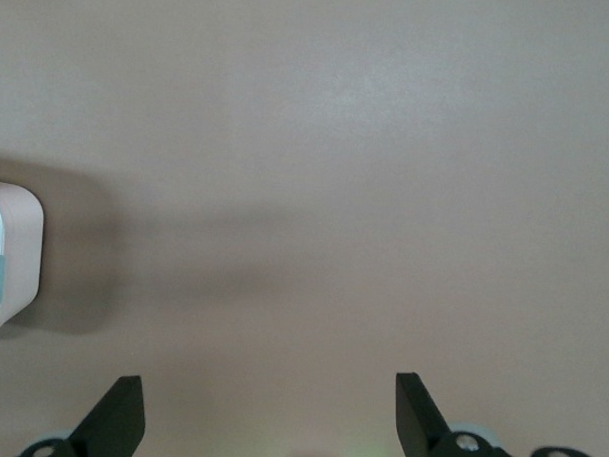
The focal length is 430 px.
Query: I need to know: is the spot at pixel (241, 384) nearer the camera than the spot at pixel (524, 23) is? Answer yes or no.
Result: no
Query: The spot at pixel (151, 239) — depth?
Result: 0.651 m
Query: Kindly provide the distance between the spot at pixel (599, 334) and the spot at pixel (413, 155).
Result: 0.415 m
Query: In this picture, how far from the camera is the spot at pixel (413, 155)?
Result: 0.627 m
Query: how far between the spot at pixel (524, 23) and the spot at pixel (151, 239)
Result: 0.619 m
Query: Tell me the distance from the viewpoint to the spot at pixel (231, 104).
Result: 0.613 m
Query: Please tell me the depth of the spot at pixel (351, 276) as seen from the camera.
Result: 0.662 m
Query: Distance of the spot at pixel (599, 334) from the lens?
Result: 0.679 m
